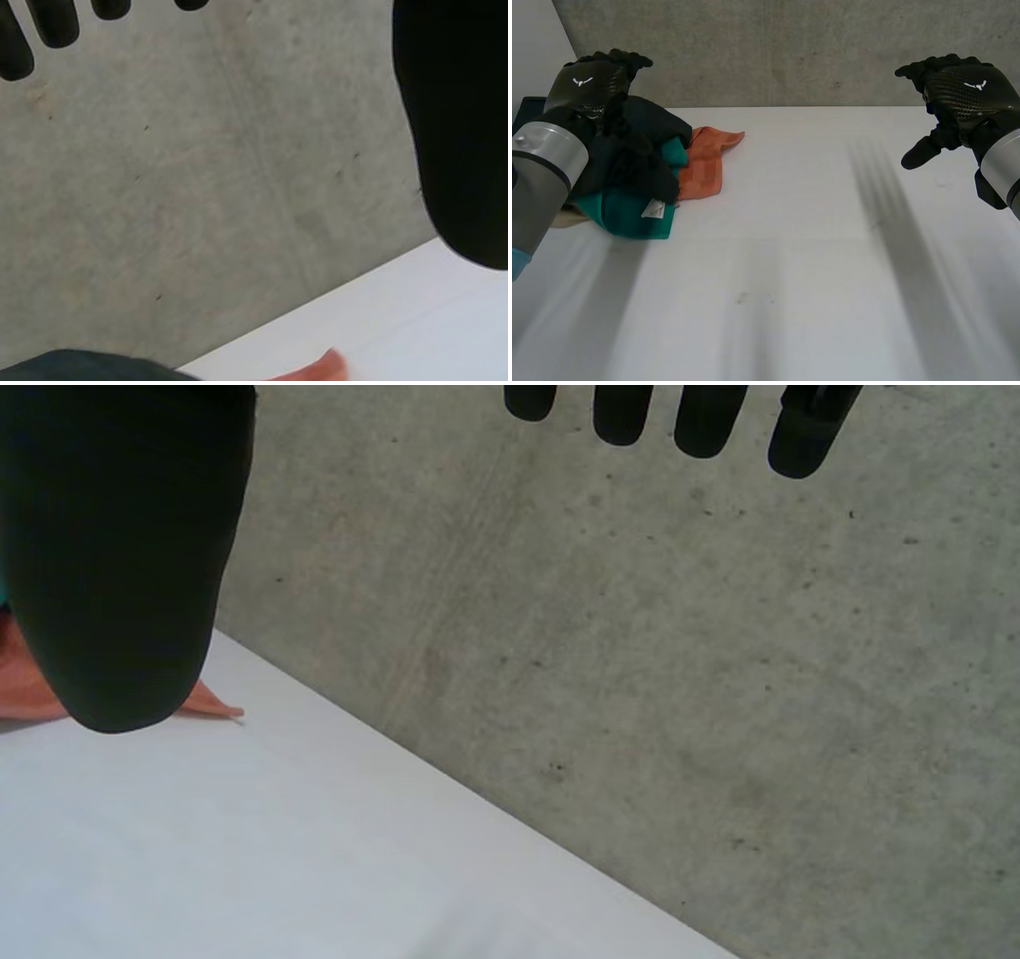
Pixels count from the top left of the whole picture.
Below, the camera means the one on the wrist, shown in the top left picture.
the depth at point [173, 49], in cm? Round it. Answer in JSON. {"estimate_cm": 64}
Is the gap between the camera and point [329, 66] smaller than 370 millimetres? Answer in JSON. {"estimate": false}
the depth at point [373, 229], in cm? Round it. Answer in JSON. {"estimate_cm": 75}
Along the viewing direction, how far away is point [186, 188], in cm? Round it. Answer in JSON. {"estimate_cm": 65}
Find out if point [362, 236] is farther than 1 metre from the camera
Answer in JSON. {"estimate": false}
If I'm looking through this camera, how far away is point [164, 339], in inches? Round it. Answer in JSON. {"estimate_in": 26}
